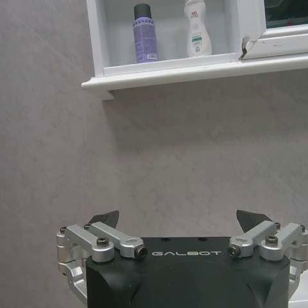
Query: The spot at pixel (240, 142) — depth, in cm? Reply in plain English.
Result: 58.1 cm or so.
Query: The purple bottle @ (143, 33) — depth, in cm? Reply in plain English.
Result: 50.3 cm or so.
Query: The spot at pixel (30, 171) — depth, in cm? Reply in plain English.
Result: 62.1 cm or so.
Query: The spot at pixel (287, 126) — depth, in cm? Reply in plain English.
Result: 57.2 cm or so.
